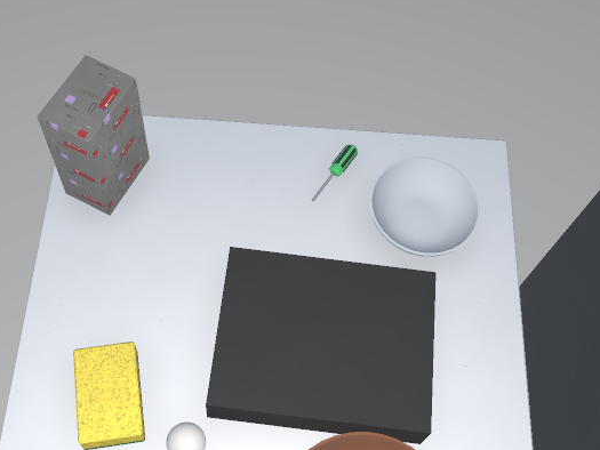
what is distance of the screwdriver at (x=340, y=165) to the camera
Answer in a sentence.
Answer:
The camera is separated from the screwdriver at (x=340, y=165) by 108.2 centimeters.
Tell me the distance from the viewpoint to the ball at (x=185, y=442). Answer in a sentence.
Answer:
Relative to the camera, the ball at (x=185, y=442) sits at a depth of 89.3 centimeters.
Is pixel (x=116, y=414) nearer than 200 centimeters to the camera or not?
Answer:
Yes.
